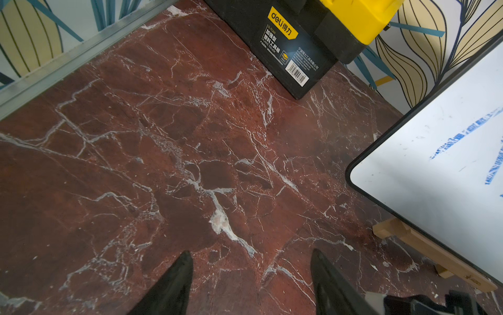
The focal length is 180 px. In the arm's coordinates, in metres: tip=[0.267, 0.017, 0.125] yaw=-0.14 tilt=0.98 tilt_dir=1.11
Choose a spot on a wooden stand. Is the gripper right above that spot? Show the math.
Wooden stand: pixel (451, 266)
Going straight down, the gripper lands at: (205, 250)
Gap right in the picture ≈ 0.346 m
Gap up in the picture ≈ -0.023 m
Picture right, in the arm's axes = (cos(yaw), sin(yaw)) = (cos(-0.14), sin(-0.14)) = (0.990, -0.140)
Picture up, in the arm's axes = (-sin(yaw), cos(yaw)) = (0.140, 0.990)
Move = gap right × picture right + gap up × picture up = 0.346 × (0.990, -0.140) + (-0.023) × (0.140, 0.990) = (0.339, -0.071) m
Target = tip + move = (0.267, 0.017) + (0.339, -0.071) = (0.606, -0.054) m
Length of the move = √(0.339² + (-0.071)²) = 0.346 m
Lined up (within 0.02 m)? 0.346 ≥ 0.02, so no
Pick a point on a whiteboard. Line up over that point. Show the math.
Whiteboard: pixel (432, 173)
Going straight down, the gripper lands at: (205, 250)
Gap right in the picture ≈ 0.234 m
Gap up in the picture ≈ 0.076 m
Picture right, in the arm's axes = (cos(yaw), sin(yaw)) = (cos(-0.14), sin(-0.14)) = (0.990, -0.140)
Picture up, in the arm's axes = (-sin(yaw), cos(yaw)) = (0.140, 0.990)
Move = gap right × picture right + gap up × picture up = 0.234 × (0.990, -0.140) + 0.076 × (0.140, 0.990) = (0.242, 0.042) m
Target = tip + move = (0.267, 0.017) + (0.242, 0.042) = (0.509, 0.059) m
Length of the move = √(0.242² + 0.042²) = 0.246 m
Lined up before the move (within 0.02 m)? 0.246 ≥ 0.02, so no
